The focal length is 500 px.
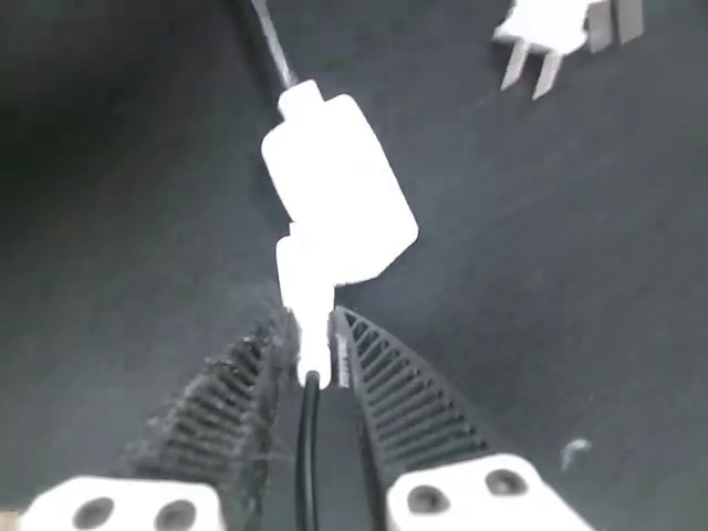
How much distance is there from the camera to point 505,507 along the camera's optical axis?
0.235ft

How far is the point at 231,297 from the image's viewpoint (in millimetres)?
164

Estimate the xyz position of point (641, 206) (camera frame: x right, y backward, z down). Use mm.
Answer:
(111, -192, -20)

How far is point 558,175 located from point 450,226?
0.04m

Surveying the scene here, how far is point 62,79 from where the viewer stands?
143 millimetres

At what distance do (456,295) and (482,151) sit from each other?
5.2cm

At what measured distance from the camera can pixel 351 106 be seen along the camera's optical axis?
140mm

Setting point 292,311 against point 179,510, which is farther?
point 292,311

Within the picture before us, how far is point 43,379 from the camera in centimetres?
15.6

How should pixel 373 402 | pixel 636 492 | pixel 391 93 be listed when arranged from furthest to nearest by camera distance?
pixel 636 492 → pixel 391 93 → pixel 373 402

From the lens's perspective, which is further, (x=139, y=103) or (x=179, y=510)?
(x=139, y=103)

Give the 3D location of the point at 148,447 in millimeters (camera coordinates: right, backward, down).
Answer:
(-33, -84, 31)

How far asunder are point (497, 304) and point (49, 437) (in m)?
0.16

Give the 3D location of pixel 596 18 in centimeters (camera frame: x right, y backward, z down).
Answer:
(8.6, -17.4, -8.3)

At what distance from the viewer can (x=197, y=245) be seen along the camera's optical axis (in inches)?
6.27

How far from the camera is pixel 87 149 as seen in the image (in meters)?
0.15

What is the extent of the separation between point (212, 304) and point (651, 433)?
0.19 m

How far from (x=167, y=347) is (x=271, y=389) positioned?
7.0 centimetres

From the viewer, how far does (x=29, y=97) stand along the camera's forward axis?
14.2cm

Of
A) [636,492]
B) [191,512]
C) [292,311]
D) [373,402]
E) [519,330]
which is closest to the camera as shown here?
[191,512]

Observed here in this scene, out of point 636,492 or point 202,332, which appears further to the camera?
point 636,492

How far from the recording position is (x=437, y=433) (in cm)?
9.0

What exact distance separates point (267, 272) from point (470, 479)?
4.12 inches
